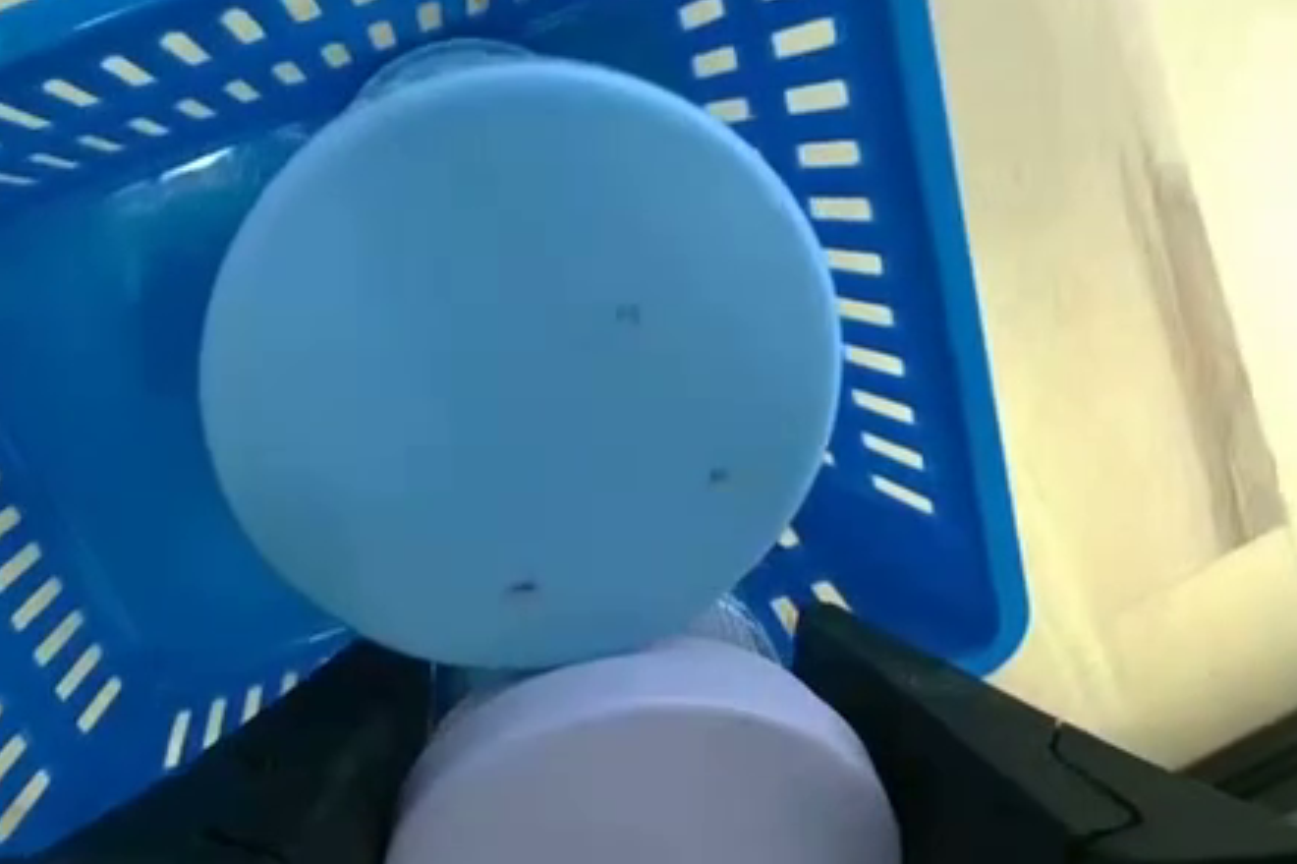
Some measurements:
How wide is the blue sand timer at pixel (x=520, y=358) where the fingers would close on it in inches?
Answer: Looks like 1.7 inches.
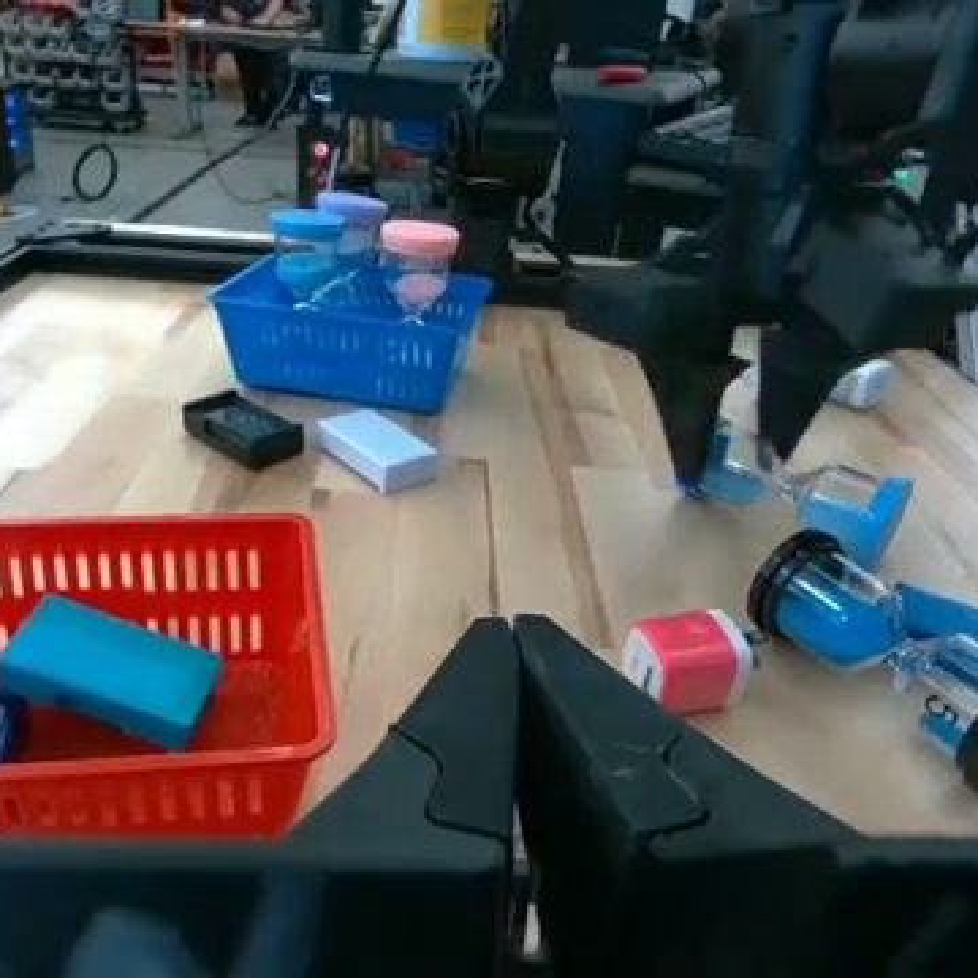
How wide is the teal block at pixel (x=107, y=666) where the fingers would close on it in inches?
Answer: Looks like 1.3 inches.
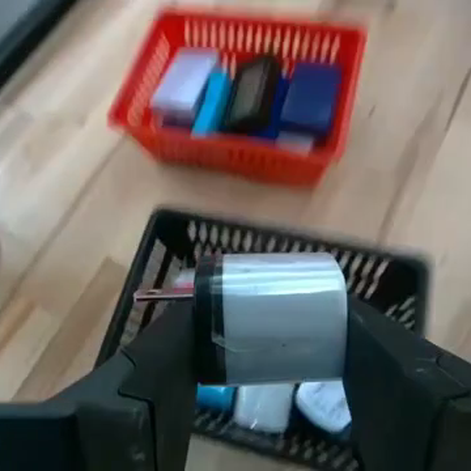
How wide is the grey-white roll at pixel (x=268, y=318) where the fingers would close on it in inches?
Answer: Looks like 1.3 inches.
